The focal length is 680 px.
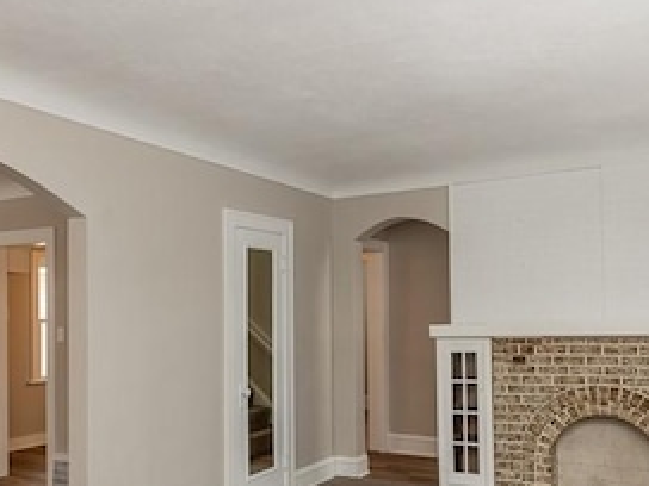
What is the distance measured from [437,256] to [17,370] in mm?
4656

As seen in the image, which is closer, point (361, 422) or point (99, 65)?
point (99, 65)

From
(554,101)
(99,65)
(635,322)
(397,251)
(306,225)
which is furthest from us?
(397,251)

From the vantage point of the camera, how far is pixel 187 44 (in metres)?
2.97

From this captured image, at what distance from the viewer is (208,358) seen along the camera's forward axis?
4.56 m

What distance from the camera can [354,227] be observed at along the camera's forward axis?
5.98 m

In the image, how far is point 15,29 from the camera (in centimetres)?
282

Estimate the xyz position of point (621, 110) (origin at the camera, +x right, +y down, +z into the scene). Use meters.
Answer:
(1.69, -0.74, 3.95)

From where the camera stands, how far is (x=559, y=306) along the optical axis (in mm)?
4941

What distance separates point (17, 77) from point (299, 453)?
11.5ft

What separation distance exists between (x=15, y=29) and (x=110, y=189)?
48.5 inches

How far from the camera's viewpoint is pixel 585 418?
4707 mm

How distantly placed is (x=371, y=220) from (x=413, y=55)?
2851 millimetres

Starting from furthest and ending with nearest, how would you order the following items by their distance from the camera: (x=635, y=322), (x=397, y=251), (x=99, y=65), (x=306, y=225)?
(x=397, y=251) > (x=306, y=225) > (x=635, y=322) > (x=99, y=65)

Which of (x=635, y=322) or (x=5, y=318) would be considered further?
(x=5, y=318)

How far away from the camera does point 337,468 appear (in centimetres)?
585

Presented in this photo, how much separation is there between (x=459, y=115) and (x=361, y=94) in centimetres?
70

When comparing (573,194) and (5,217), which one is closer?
(573,194)

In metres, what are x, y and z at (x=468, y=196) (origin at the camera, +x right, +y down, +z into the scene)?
(1.14, -0.34, 5.40)

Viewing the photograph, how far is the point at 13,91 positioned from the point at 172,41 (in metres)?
0.98

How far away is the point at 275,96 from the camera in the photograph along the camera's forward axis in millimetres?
3655

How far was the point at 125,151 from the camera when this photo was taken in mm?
4054

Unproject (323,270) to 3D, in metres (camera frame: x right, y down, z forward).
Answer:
(-0.01, 0.26, 5.93)
